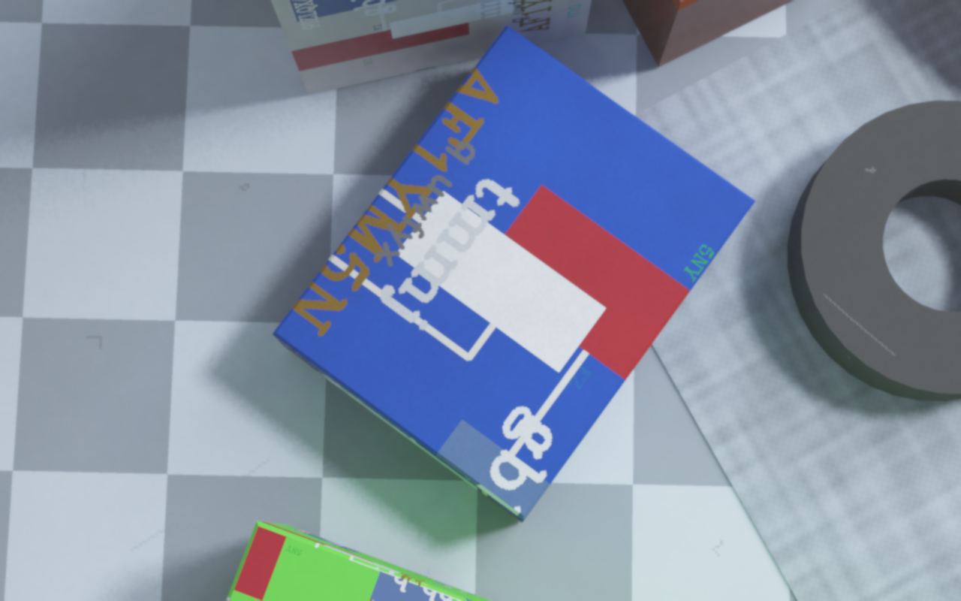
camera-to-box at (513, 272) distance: 38.0 cm
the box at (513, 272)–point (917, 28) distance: 12.7 cm
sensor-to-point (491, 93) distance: 38.6 cm
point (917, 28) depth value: 41.9 cm
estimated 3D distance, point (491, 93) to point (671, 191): 4.8 cm
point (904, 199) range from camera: 41.0 cm
